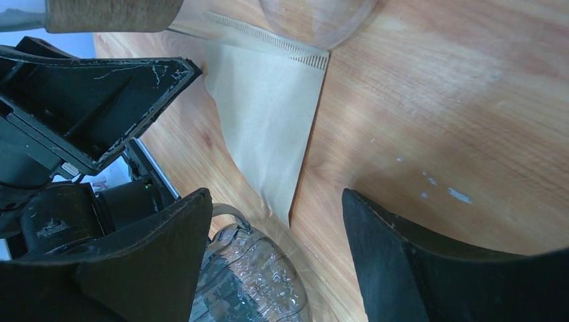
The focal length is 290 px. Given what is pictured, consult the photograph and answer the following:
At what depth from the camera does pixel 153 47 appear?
0.288 metres

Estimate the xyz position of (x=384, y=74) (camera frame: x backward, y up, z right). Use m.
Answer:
(-0.120, 0.036, 0.043)

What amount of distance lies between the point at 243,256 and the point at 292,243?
35 millimetres

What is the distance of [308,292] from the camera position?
0.202 meters

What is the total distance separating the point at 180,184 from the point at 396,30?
284 mm

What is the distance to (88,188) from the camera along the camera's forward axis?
0.330 meters

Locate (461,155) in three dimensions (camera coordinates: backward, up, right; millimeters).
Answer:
(-106, 1, 67)

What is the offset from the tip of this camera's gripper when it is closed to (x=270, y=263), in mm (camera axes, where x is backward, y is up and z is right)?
(-35, -49, -1)

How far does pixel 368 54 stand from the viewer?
0.123 meters

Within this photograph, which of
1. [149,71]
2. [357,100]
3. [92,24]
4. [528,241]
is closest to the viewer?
[92,24]

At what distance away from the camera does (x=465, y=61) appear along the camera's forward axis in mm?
98

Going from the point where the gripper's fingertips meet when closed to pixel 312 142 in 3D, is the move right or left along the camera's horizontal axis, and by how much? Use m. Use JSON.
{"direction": "right", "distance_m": 0.023}

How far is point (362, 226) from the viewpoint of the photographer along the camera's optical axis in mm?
123

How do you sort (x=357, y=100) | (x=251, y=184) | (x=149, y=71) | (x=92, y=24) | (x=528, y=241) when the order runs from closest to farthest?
(x=92, y=24)
(x=528, y=241)
(x=357, y=100)
(x=149, y=71)
(x=251, y=184)

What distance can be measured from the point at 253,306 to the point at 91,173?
12.5cm

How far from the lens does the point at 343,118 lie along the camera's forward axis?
141mm

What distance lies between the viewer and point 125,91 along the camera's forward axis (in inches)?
6.68

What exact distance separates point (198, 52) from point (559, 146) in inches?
8.65

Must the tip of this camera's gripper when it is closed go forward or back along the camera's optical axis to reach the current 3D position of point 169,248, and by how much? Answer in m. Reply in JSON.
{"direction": "back", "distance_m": 0.056}

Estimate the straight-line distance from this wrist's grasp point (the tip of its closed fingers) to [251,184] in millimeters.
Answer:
70

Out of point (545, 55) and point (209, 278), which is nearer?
point (545, 55)

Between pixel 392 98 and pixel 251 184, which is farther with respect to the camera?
pixel 251 184

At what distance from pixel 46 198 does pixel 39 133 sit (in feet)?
0.593

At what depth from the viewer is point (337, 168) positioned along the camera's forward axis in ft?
0.500

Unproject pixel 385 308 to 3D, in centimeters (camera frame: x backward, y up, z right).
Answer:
(-9.7, -5.1, 3.5)

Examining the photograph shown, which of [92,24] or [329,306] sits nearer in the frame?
[92,24]

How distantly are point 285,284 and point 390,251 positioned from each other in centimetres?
10.6
